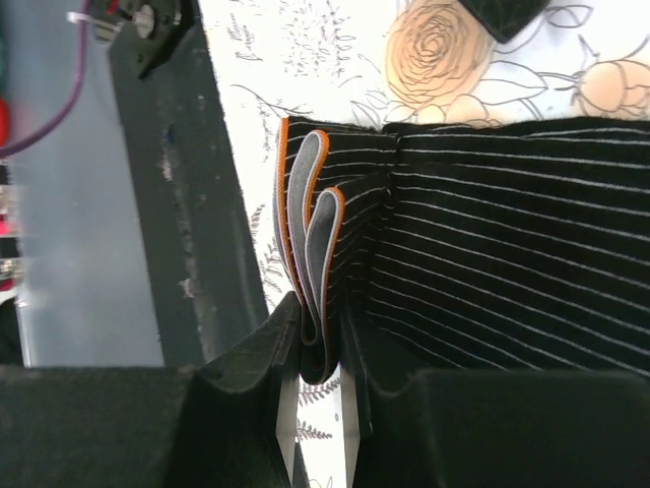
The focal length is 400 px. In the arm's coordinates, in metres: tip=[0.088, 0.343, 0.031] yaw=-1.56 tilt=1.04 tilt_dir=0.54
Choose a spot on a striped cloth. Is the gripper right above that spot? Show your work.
Striped cloth: at (491, 246)
Spot straight below the gripper: (349, 294)
Offset right in the image ~ 0.058 m
Offset up in the image ~ 0.020 m
Image right, in the arm's axes = (cos(yaw), sin(yaw)) = (cos(-1.56), sin(-1.56)) = (0.011, -1.000)
Image up, in the arm's axes = (-sin(yaw), cos(yaw)) = (1.000, 0.011)
Move = offset right * image right + offset up * image up = 0.058 * (0.011, -1.000) + 0.020 * (1.000, 0.011) = (0.021, -0.058) m
Target = tip + move = (0.088, 0.343) + (0.021, -0.058) = (0.109, 0.285) m
Length of the move = sqrt(0.021**2 + (-0.058)**2) = 0.062 m
Lined up (within 0.02 m)? 0.062 >= 0.02, so no
